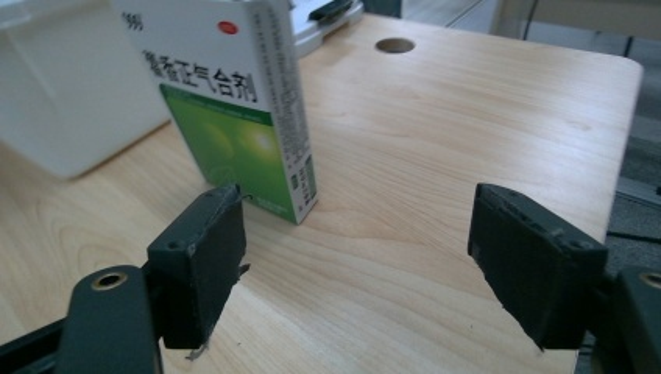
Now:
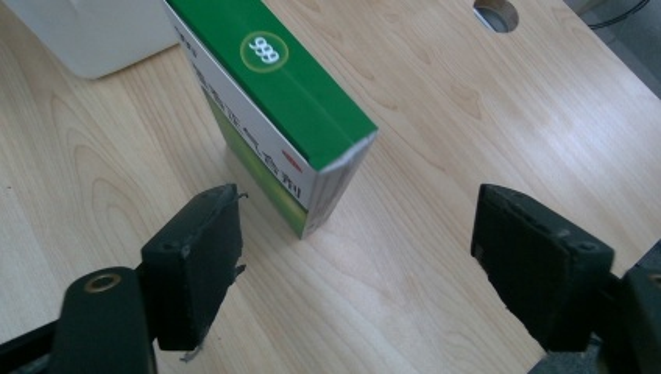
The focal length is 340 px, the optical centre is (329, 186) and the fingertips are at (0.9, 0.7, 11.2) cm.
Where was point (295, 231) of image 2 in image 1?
[290, 220]
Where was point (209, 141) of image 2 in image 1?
[187, 185]
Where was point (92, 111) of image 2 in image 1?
[75, 199]
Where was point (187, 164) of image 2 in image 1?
[169, 206]
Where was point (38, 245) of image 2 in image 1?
[18, 323]
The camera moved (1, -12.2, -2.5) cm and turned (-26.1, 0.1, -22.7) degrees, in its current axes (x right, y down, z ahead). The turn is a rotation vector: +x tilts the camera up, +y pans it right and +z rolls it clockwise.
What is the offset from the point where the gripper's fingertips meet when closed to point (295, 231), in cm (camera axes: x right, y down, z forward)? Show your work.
In image 1: (290, 220)
Lens distortion: small
Corrected for the turn = (290, 220) rotated by (26.1, -0.1, 22.7) degrees = (308, 44)
Parallax in y = 44 − 231 = -187 px
Pixels from centre = 44 − 186 = -142 px
Depth = (focal length × move down − pixels from centre × move ahead) ÷ parallax = (340 × (-12.2) − (-142) × (-2.5)) ÷ (-187) = (-4148 − 355) ÷ (-187) = -4503 ÷ (-187) = 24.1 cm
Right of the camera = (x − centre x) × depth ÷ focal length = (295 − 329) × 24.1 ÷ 340 = -2.4 cm
Down from the camera = (y − centre y) × depth ÷ focal length = (231 − 186) × 24.1 ÷ 340 = 3.2 cm
Offset = (right, down, depth) − fingertips = (-2.4, 3.2, 24.1) − (0.9, 0.7, 11.2) = (-3.3, 2.5, 12.9) cm
Would closing now pinch that exact spot? no
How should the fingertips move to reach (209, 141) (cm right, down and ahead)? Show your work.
In image 1: (187, 185)
Lens distortion: small
Corrected for the turn = (187, 185) rotated by (26.1, -0.1, 22.7) degrees = (211, -46)
Parallax in y = -46 − 141 = -187 px
Pixels from centre = -46 − 186 = -232 px
Depth = (focal length × move down − pixels from centre × move ahead) ÷ parallax = (340 × (-12.2) − (-232) × (-2.5)) ÷ (-187) = (-4148 − 580) ÷ (-187) = -4728 ÷ (-187) = 25.3 cm
Right of the camera = (x − centre x) × depth ÷ focal length = (209 − 329) × 25.3 ÷ 340 = -8.9 cm
Down from the camera = (y − centre y) × depth ÷ focal length = (141 − 186) × 25.3 ÷ 340 = -3.3 cm
Offset = (right, down, depth) − fingertips = (-8.9, -3.3, 25.3) − (0.9, 0.7, 11.2) = (-9.8, -4.0, 14.1) cm
Would closing now pinch that exact spot? no
